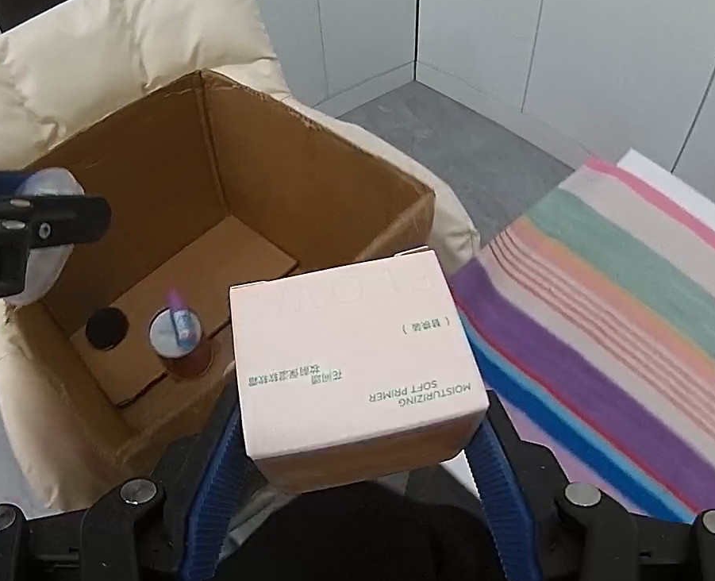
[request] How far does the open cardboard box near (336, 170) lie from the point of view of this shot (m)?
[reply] 0.401 m
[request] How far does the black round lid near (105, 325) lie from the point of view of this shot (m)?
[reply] 0.506 m
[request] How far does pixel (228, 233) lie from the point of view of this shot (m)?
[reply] 0.597 m
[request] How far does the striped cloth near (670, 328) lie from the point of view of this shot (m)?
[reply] 0.455 m
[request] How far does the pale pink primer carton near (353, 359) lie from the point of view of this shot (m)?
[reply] 0.101 m
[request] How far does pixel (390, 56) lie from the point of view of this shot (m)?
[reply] 1.421 m
